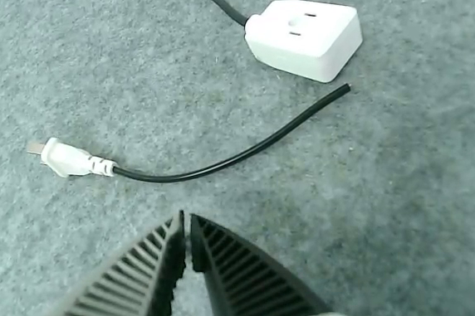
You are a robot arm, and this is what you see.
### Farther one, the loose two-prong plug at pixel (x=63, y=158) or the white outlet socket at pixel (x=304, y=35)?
The loose two-prong plug.

